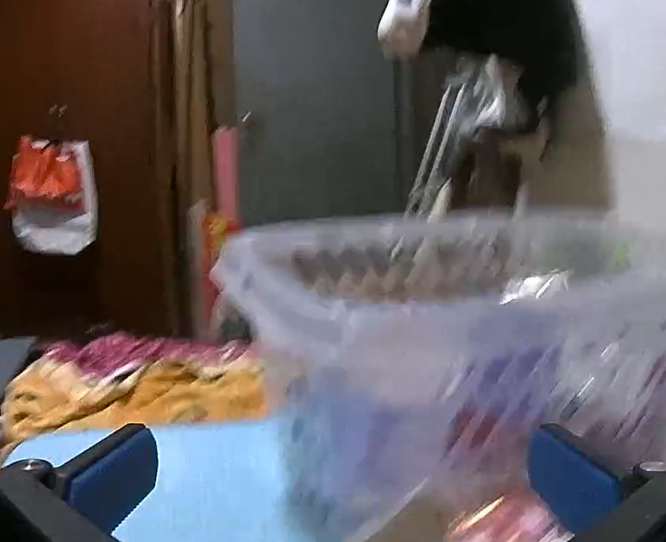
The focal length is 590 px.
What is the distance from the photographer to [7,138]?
2098 millimetres

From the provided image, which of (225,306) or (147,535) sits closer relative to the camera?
(147,535)

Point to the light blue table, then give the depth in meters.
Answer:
(216, 478), 0.317 meters

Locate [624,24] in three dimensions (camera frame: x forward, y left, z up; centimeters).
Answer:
(107.4, -62.2, 53.6)

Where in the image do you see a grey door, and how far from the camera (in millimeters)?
(310, 76), 2616 millimeters

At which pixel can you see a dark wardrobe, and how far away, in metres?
[66, 91], 2.113 metres

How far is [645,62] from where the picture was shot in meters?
1.03

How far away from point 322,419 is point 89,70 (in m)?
2.29

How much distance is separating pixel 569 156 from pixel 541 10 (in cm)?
36.8

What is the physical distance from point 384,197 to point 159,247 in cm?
110.2

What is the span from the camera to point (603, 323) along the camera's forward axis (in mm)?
209

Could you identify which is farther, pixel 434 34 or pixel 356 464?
pixel 434 34

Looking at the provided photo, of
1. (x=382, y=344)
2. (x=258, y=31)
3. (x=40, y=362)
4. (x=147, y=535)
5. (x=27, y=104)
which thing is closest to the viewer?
(x=382, y=344)

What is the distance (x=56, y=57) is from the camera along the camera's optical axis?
6.808 ft

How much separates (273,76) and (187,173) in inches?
23.02

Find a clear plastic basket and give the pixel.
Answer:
(421, 281)

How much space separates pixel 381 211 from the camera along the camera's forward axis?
2821 millimetres

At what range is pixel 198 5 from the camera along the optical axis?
2.55m

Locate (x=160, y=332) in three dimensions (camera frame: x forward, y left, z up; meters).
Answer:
(2.368, 0.718, -0.252)

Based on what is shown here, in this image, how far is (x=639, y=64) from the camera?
41.36 inches

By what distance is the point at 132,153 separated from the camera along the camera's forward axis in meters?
2.22
